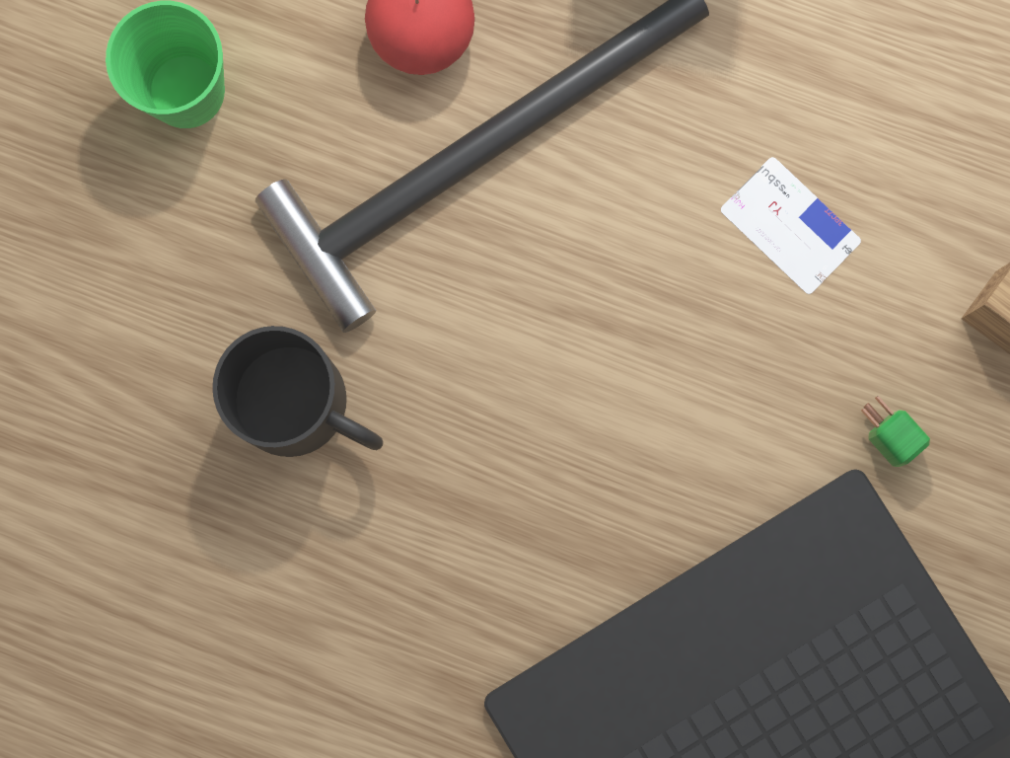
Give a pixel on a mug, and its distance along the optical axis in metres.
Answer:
(283, 394), 1.170 metres

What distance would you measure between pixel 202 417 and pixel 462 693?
25.7 cm

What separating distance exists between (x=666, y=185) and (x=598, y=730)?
1.233 feet

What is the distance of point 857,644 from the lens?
1141 mm

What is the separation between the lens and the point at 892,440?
113.4cm

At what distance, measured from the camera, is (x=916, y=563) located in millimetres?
1148

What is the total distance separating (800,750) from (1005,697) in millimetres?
142

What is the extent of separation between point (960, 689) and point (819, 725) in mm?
97

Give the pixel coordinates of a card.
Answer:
(790, 225)

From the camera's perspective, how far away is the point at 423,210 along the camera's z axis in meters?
1.19

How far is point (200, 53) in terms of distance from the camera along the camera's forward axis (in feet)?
3.90

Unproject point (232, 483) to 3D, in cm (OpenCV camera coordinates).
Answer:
(-18.6, 7.1, 116.7)

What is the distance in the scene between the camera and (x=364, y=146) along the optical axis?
3.921 feet

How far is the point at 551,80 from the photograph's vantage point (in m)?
1.18

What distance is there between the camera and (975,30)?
3.950 feet

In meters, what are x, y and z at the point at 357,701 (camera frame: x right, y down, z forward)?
(-0.099, 0.216, 1.149)
